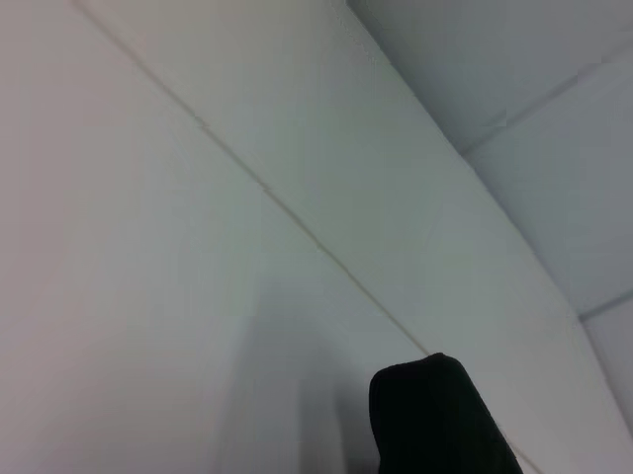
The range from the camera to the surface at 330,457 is 8.9 in.
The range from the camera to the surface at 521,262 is 33.7 in.
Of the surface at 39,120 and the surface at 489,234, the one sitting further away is the surface at 489,234.
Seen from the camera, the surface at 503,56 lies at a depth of 33.4 in.
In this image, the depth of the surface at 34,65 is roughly 8.0 in.
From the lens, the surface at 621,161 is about 35.8 in away.
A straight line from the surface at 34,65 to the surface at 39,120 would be 1.0 in long.
